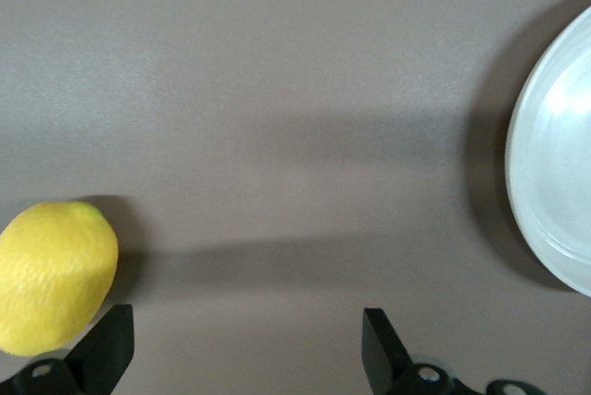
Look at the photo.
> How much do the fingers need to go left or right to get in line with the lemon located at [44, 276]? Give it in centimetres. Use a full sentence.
The horizontal offset in the image from the tool tip to the lemon located at [44, 276] is 10.1 centimetres to the left.
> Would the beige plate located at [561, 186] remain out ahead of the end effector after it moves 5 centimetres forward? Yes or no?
Yes.
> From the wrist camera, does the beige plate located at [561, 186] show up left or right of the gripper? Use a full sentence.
To reach the beige plate located at [561, 186], the hand has to go right.
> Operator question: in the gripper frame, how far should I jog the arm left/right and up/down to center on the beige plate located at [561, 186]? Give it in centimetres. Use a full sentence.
The gripper should go 19.2 centimetres to the right and 5.1 centimetres up.
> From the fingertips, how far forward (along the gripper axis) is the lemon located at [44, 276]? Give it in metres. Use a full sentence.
Along where the gripper points, the separation between its tips and the lemon located at [44, 276] is 0.025 metres.
